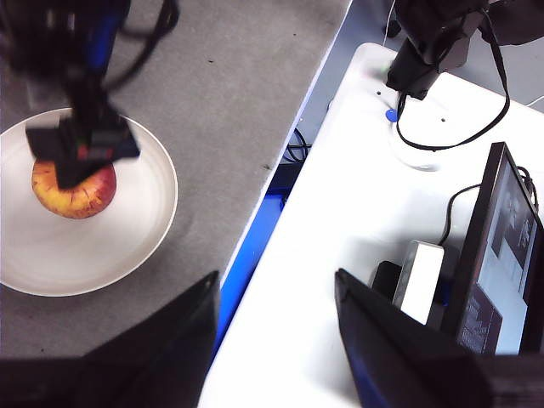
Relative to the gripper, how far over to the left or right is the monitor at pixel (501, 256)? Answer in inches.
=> right by 7.7 in
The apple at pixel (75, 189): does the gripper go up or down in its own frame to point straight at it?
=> down
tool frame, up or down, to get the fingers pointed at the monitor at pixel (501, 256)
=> down
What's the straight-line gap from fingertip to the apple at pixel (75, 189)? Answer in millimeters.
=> 287 mm
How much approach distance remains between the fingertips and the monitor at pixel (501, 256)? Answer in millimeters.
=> 187 mm
